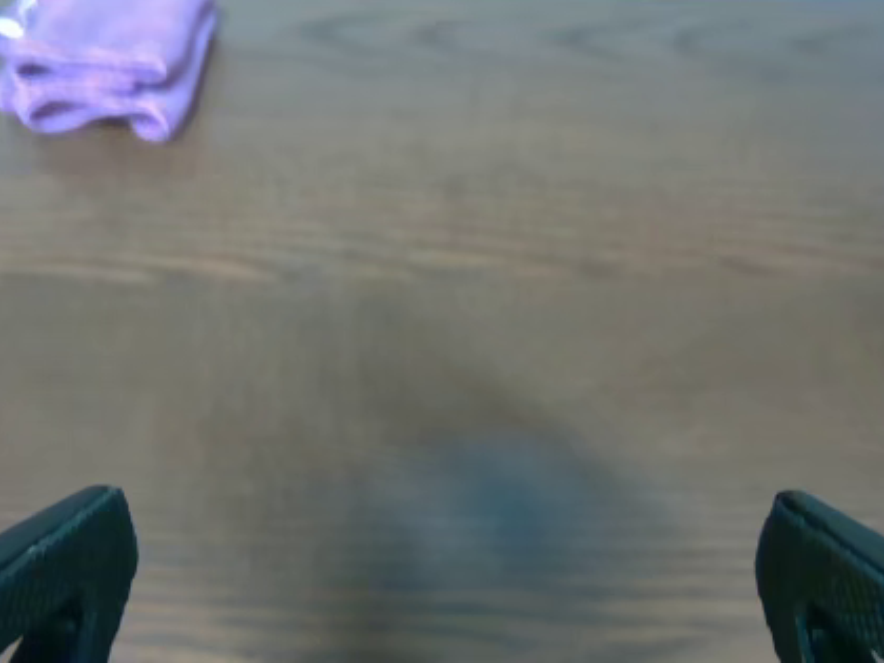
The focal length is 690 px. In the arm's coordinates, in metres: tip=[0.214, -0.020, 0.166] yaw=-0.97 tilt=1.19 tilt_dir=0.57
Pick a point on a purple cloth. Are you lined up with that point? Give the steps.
Purple cloth: pixel (102, 41)
Spot straight below the gripper: below the image
Gap right in the image ≈ -0.198 m
Gap up in the image ≈ 0.348 m
Image right, in the arm's axes = (cos(yaw), sin(yaw)) = (cos(-0.97), sin(-0.97)) = (0.565, -0.825)
Image up, in the arm's axes = (-sin(yaw), cos(yaw)) = (0.825, 0.565)
Move = gap right × image right + gap up × image up = -0.198 × (0.565, -0.825) + 0.348 × (0.825, 0.565) = (0.175, 0.360) m
Target = tip + move = (0.214, -0.020) + (0.175, 0.360) = (0.389, 0.340) m
Length of the move = √(0.175² + 0.360²) = 0.400 m
Lined up (within 0.02 m)? 0.400 ≥ 0.02, so no
